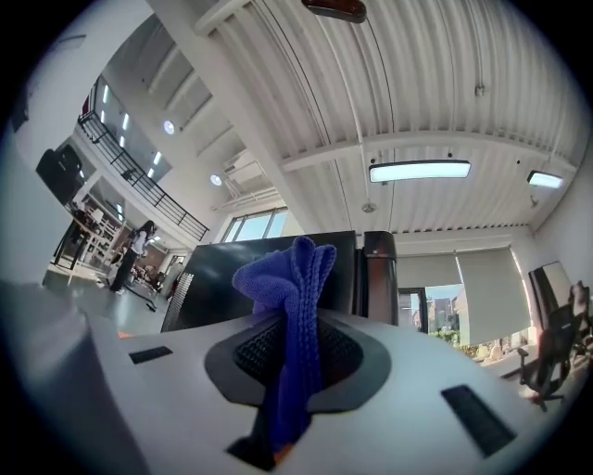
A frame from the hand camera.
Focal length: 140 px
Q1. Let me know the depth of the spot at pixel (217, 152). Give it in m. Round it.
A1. Approximately 4.9 m.

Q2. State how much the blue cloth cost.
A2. Can't tell from the photo.

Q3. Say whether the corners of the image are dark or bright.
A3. Dark, nearly black.

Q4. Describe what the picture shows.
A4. A fisheye view of a bright indoor space with a white corrugated ceiling, showing a blue cloth in front of a dark panel, office chairs on the right and a person near a railed balcony on the left.

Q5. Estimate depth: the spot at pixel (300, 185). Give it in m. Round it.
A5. Approximately 2.1 m.

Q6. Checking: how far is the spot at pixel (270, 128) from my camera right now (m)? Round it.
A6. Approximately 1.4 m.

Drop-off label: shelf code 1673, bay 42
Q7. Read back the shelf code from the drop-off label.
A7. 1673

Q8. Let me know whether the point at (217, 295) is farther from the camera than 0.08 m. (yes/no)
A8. Yes.

